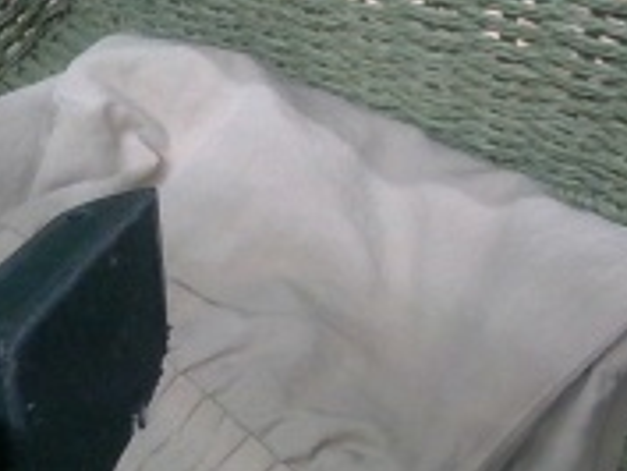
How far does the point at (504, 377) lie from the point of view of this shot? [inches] approx. 7.9 in
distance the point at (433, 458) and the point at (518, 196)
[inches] approx. 4.0 in
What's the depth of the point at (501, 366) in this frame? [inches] approx. 8.1 in
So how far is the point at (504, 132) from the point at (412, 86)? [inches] approx. 1.5 in
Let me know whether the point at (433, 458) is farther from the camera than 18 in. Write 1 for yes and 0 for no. 0
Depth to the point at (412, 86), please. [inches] approx. 11.2 in
